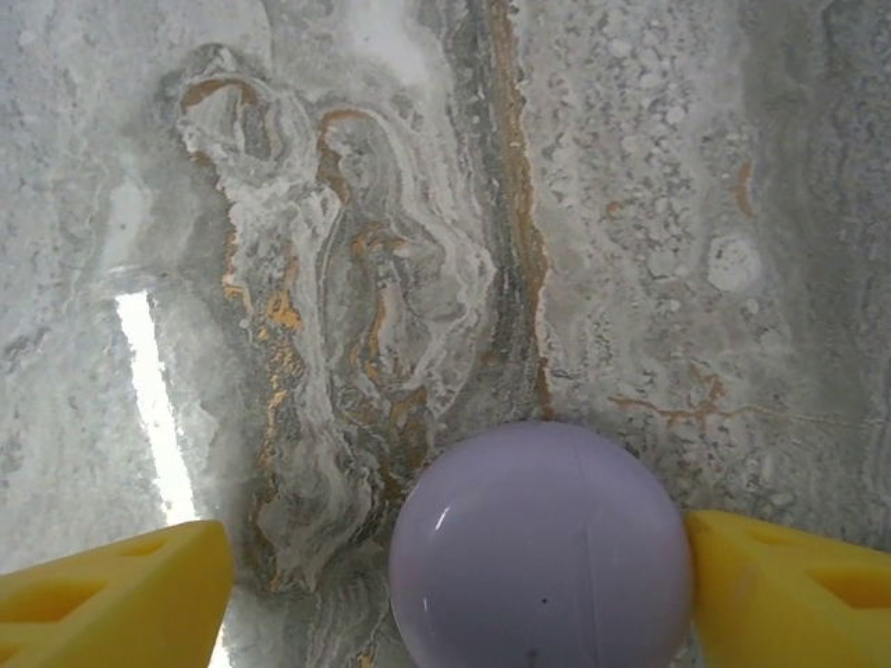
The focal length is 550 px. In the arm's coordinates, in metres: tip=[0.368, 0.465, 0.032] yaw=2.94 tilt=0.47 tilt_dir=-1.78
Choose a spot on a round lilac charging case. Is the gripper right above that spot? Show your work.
Round lilac charging case: pixel (540, 546)
Going straight down, the gripper lands at: (454, 539)
Offset right in the image ≈ 0.012 m
Offset up in the image ≈ 0.005 m
Image right, in the arm's axes = (cos(yaw), sin(yaw)) = (cos(2.94), sin(2.94)) = (-0.980, 0.200)
Image up, in the arm's axes = (-sin(yaw), cos(yaw)) = (-0.200, -0.980)
Move = offset right · image right + offset up · image up = 0.012 · (-0.980, 0.200) + 0.005 · (-0.200, -0.980) = (-0.013, -0.002) m
Goal = tip + move = (0.368, 0.465) + (-0.013, -0.002) = (0.355, 0.463) m
Length of the move = √((-0.013)² + (-0.002)²) = 0.013 m
Lined up (within 0.02 m)? 0.013 < 0.02, so yes
